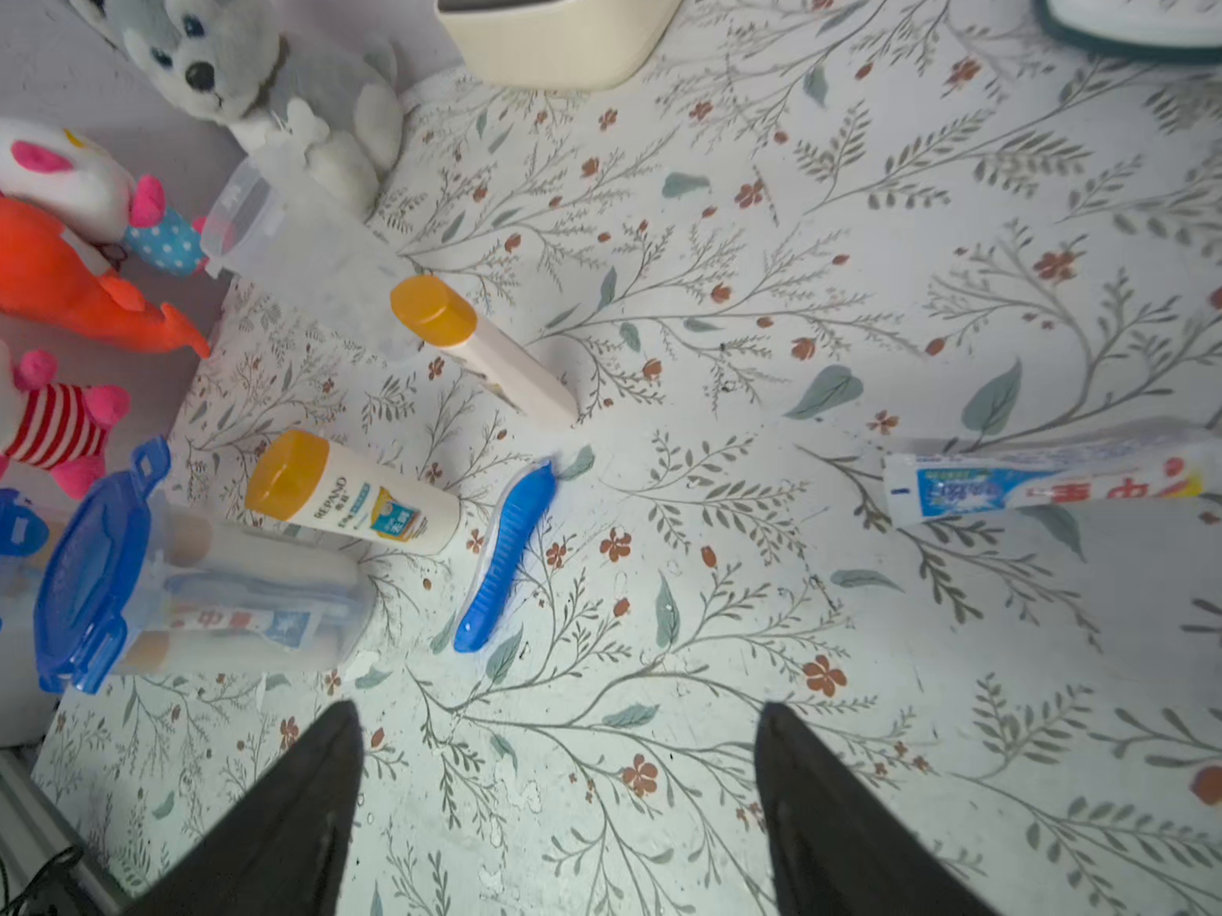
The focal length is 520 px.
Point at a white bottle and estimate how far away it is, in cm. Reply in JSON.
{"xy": [431, 307], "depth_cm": 22.3}
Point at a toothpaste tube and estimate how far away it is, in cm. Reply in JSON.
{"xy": [1171, 464], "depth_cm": 16.8}
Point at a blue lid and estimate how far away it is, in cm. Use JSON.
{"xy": [3, 529], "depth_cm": 33.7}
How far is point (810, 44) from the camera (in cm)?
31.9
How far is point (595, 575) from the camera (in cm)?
27.5
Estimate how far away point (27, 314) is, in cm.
50.7
